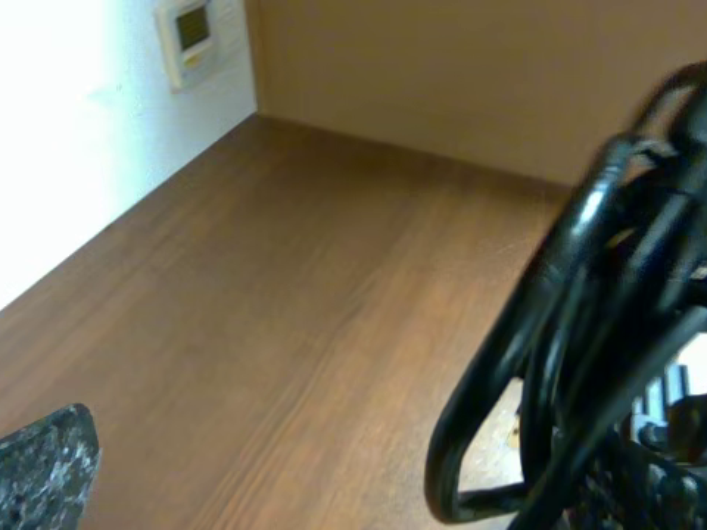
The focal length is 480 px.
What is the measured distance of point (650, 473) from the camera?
0.235ft

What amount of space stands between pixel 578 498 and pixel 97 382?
22.09 inches

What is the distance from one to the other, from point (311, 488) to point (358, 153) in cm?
62.7

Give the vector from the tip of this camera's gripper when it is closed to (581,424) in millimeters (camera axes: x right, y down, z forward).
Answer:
(48, -4, -4)

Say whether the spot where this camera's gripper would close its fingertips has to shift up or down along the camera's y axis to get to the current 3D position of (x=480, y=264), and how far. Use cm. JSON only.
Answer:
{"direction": "up", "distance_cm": 3.5}

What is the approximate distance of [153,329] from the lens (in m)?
0.59

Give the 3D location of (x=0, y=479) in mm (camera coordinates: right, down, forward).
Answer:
(-50, 30, 65)

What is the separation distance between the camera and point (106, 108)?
0.67 metres

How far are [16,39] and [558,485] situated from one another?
0.68m

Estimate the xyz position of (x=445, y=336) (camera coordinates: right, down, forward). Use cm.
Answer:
(11.4, 8.9, 59.9)

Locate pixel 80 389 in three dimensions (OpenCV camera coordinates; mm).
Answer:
(-308, 140, 524)

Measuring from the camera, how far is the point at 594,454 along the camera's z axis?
3.34 inches

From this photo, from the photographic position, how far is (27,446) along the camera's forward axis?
7.2 centimetres

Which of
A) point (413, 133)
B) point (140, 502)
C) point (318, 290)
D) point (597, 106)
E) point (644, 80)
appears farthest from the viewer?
point (413, 133)

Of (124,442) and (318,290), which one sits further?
(318,290)

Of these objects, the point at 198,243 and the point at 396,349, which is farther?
the point at 198,243

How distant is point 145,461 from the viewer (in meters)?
0.47

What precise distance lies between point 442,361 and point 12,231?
56.1 centimetres

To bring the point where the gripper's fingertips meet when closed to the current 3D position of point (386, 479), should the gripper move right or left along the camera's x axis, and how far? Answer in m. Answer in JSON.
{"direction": "right", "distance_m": 0.037}

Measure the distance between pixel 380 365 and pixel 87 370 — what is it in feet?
1.12

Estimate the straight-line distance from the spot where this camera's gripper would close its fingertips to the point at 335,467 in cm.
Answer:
41.4

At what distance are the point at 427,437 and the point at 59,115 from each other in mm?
601

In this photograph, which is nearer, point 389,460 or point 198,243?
point 389,460

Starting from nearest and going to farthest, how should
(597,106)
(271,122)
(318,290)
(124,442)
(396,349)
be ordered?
(124,442) < (396,349) < (318,290) < (597,106) < (271,122)

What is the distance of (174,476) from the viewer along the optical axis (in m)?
0.46

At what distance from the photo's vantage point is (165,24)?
2.342 ft

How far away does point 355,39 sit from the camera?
2.766 ft
